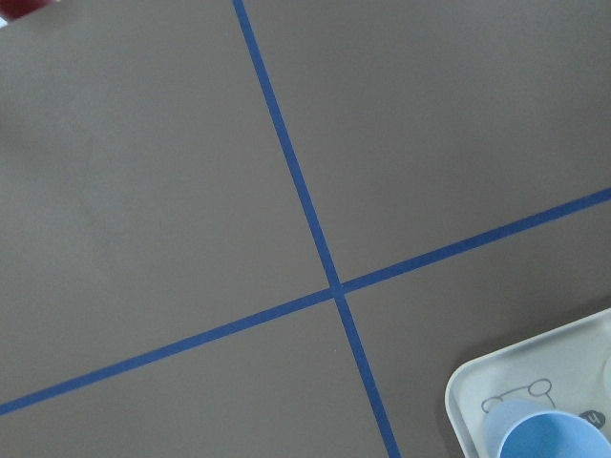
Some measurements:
(1) Would you say the point at (583, 276) lies more than 0.7 m from where the camera is? Return a boolean.
Solution: false
(2) So how far away from us is the point at (154, 369) in this picture? Answer in a sentence.
Solution: The point at (154, 369) has a depth from the camera of 0.422 m.
(3) How far from the camera would you say the point at (13, 54) is? Answer in a sentence.
Solution: In this image, the depth of the point at (13, 54) is roughly 0.491 m.
(4) What's the depth of the point at (60, 124) in this frame? Answer in a sentence.
Solution: Relative to the camera, the point at (60, 124) sits at a depth of 0.471 m.
(5) At what distance from the camera does the point at (199, 267) appear? Answer in a sentence.
Solution: In this image, the depth of the point at (199, 267) is roughly 0.429 m.
(6) What's the depth to the point at (530, 329)? Answer in a sentence.
Solution: The depth of the point at (530, 329) is 0.380 m.
(7) Please report the distance between the lens and the point at (400, 87). Answer in a sentence.
Solution: The camera is separated from the point at (400, 87) by 0.424 m.
(8) What's the distance between the point at (583, 276) and the point at (530, 329)? Answer in a sentence.
Solution: Between the point at (583, 276) and the point at (530, 329), the distance is 0.065 m.
